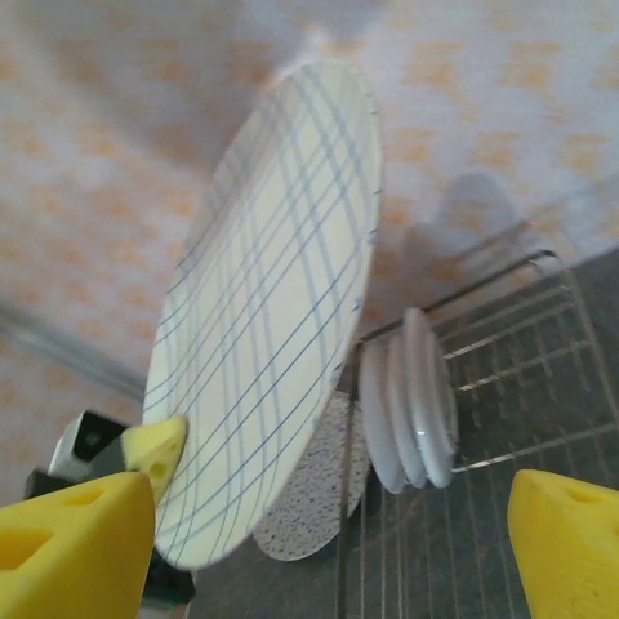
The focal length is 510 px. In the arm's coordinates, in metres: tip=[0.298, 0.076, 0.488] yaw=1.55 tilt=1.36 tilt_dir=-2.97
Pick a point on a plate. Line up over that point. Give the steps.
Plate: at (267, 323)
Where the gripper would land: right of the picture
Offset right in the picture ≈ -0.068 m
Offset up in the picture ≈ 0.118 m
Picture right, in the arm's axes = (cos(yaw), sin(yaw)) = (cos(1.55), sin(1.55)) = (0.021, 1.000)
Picture up, in the arm's axes = (-sin(yaw), cos(yaw)) = (-1.000, 0.021)
Move = offset right × picture right + offset up × picture up = -0.068 × (0.021, 1.000) + 0.118 × (-1.000, 0.021) = (-0.119, -0.066) m
Target = tip + move = (0.298, 0.076) + (-0.119, -0.066) = (0.179, 0.010) m
Length of the move = √((-0.119)² + (-0.066)²) = 0.136 m
Lined up already (within 0.02 m)? 0.136 ≥ 0.02, so no
